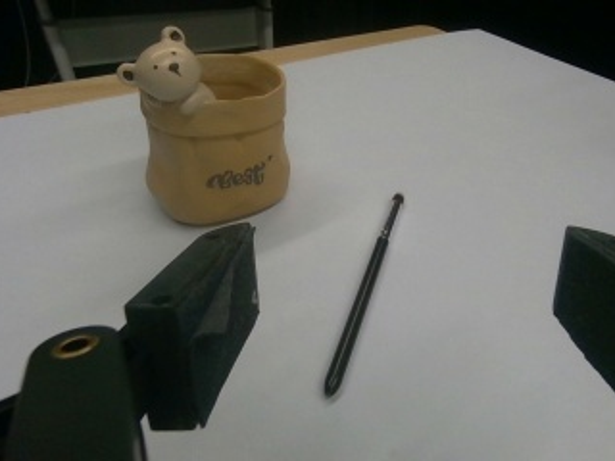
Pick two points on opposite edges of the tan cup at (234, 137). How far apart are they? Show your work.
Physical size: about 7.0 cm
Edge pixels: (150, 142), (283, 135)
Size in pixels = sqrt((283 - 150)^2 + (142 - 135)^2) = 133 px
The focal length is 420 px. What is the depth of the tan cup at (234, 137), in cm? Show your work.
Distance = focal length * physical size / size in pixels = 420 * 7.0 / 133 = 22.1 cm
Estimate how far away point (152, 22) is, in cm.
144.9
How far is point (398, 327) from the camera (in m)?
0.211
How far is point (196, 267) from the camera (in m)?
0.077
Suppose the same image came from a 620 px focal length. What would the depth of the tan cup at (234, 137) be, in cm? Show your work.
Distance = focal length * physical size / size in pixels = 620 * 7.0 / 133 = 32.6 cm
